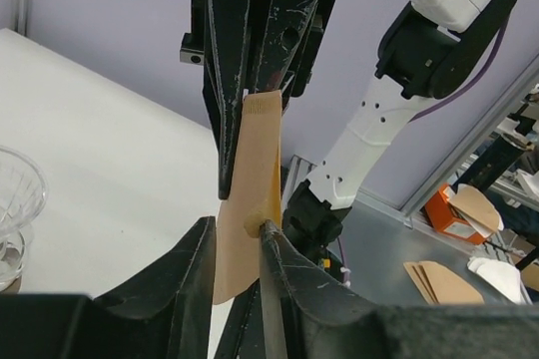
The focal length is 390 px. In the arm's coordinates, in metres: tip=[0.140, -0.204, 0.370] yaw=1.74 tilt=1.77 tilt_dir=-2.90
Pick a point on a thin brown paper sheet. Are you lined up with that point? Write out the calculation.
Thin brown paper sheet: at (253, 197)
Where the gripper would land if lowered straight down: below the image
Error right in the image ≈ 0.009 m
Error up in the image ≈ 0.024 m
Image right, in the arm's axes = (cos(yaw), sin(yaw)) = (cos(1.74), sin(1.74)) = (-0.168, 0.986)
Image up, in the arm's axes = (-sin(yaw), cos(yaw)) = (-0.986, -0.168)
Move = error right × image right + error up × image up = 0.009 × (-0.168, 0.986) + 0.024 × (-0.986, -0.168) = (-0.025, 0.005) m
Target = tip + move = (0.140, -0.204) + (-0.025, 0.005) = (0.115, -0.199) m
Length of the move = √((-0.025)² + 0.005²) = 0.025 m
Lined up (within 0.02 m)? 0.025 ≥ 0.02, so no
